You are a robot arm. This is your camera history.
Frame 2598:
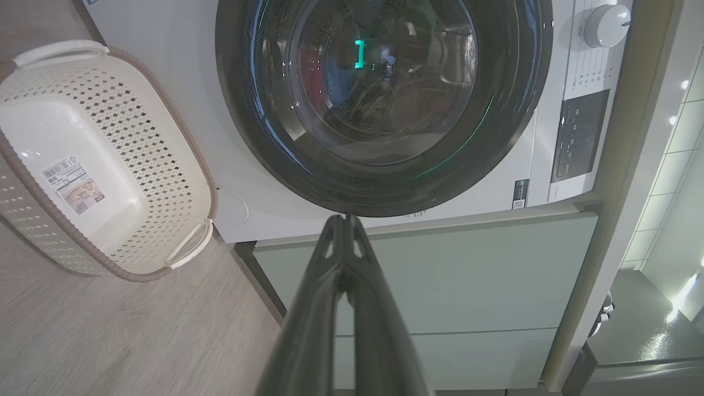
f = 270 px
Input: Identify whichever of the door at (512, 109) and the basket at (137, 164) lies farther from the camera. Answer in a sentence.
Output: I'd go with the basket.
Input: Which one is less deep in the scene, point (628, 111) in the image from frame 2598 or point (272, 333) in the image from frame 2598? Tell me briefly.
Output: Point (628, 111) in the image from frame 2598, it seems.
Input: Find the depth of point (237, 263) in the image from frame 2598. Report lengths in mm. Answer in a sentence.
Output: The camera is 767 mm from point (237, 263) in the image from frame 2598.
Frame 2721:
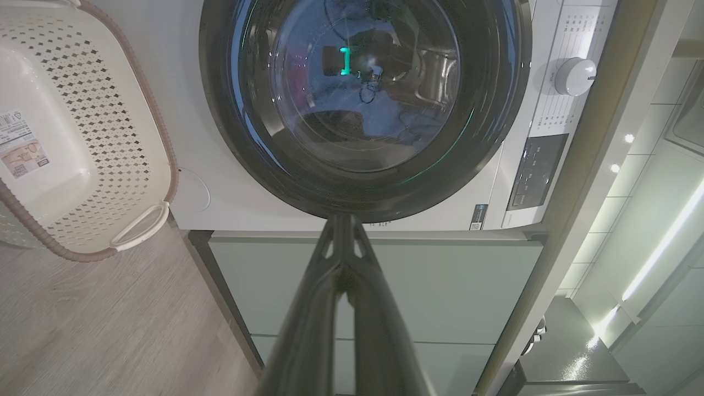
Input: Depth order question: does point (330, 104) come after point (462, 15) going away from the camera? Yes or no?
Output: Yes.
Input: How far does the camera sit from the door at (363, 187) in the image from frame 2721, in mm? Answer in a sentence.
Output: The door at (363, 187) in the image from frame 2721 sits about 502 mm away.
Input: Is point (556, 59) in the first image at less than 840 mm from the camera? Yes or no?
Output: Yes.
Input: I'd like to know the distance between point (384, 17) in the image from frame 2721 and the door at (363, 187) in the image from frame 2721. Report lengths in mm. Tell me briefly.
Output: ~274 mm
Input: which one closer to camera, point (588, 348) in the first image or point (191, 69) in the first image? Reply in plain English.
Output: Point (191, 69) in the first image, by the look of it.
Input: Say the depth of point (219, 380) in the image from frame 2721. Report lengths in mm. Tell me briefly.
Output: Maybe 858 mm.
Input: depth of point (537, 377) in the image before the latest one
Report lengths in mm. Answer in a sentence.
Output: I'd estimate 857 mm.
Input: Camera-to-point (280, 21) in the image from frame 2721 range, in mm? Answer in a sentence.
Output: It's about 397 mm away.
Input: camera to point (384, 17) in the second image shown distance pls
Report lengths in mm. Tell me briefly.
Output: Depth: 397 mm.
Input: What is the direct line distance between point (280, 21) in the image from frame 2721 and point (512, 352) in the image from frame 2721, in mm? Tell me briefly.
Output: 986 mm or so.
